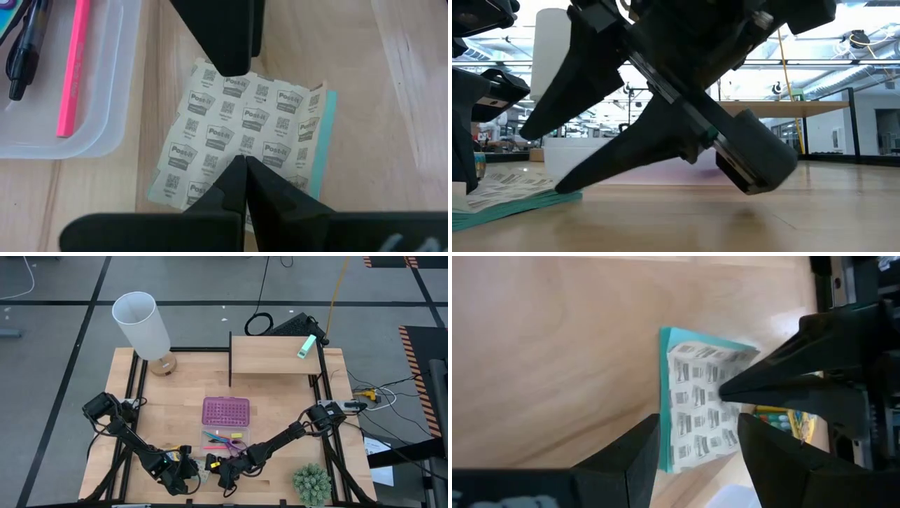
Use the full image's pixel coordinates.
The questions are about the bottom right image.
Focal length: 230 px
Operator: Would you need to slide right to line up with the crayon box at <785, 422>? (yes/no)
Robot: yes
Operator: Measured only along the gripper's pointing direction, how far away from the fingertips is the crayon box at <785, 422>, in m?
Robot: 0.070m
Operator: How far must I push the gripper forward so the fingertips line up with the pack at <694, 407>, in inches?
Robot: 1.3in
